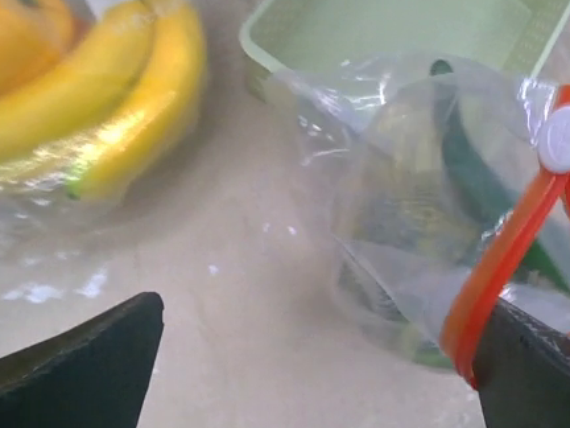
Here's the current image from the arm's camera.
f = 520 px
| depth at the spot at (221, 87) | 45.0 centimeters. |
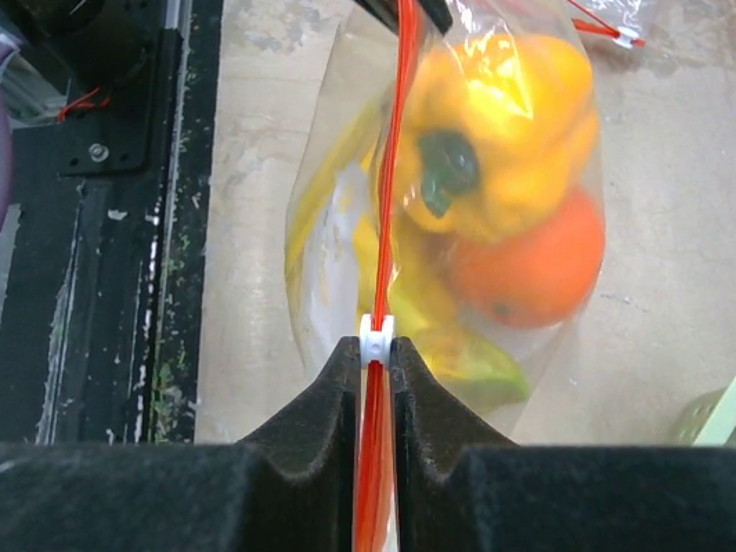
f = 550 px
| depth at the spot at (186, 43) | 45.1 centimeters. |
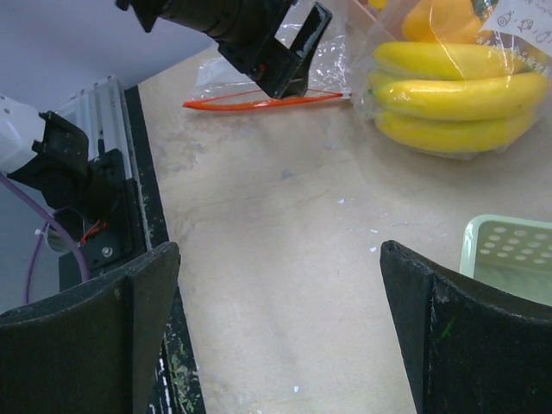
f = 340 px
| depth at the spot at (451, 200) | 37.3 centimeters. |
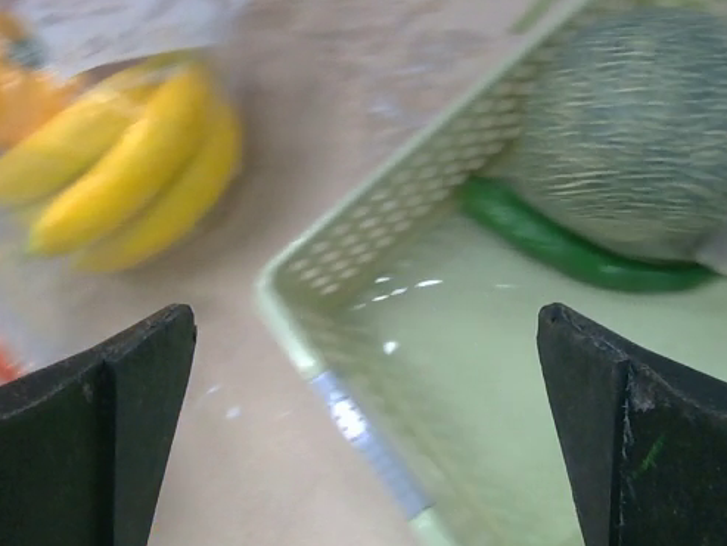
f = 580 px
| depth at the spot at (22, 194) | 36.0 centimeters. |
